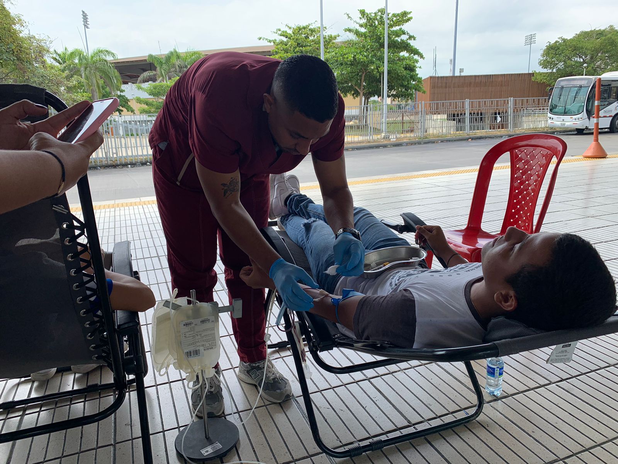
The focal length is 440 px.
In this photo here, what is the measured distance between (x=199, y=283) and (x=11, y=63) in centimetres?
1028

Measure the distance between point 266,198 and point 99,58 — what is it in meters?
18.2

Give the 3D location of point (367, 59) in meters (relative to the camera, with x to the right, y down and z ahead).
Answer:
(2.37, -6.93, 17.86)

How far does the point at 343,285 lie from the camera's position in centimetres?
184

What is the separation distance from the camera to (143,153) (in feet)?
38.9

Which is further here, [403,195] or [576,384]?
[403,195]

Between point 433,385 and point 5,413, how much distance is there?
1.76m

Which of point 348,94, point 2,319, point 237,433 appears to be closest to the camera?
point 2,319

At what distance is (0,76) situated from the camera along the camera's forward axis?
943 cm

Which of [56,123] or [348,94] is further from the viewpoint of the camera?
[348,94]

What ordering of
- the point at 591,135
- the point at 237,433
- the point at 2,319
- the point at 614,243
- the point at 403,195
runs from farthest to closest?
the point at 591,135 > the point at 403,195 > the point at 614,243 > the point at 237,433 > the point at 2,319

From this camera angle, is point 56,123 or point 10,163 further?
point 56,123

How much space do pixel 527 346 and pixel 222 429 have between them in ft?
3.64

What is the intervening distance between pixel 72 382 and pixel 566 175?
705cm

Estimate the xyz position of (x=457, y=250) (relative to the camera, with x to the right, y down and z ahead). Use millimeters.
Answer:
(785, 97, 2350)

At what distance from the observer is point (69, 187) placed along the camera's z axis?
2.85 feet

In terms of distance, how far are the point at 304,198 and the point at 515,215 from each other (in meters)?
1.25

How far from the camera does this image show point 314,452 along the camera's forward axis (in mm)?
1557

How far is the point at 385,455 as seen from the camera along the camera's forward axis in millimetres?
1531

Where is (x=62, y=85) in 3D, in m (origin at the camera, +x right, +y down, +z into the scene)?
(-6.37, -3.78, 11.51)

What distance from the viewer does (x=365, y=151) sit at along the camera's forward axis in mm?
13289

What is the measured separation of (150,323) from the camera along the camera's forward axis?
8.48ft

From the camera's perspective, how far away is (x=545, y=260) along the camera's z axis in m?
1.17
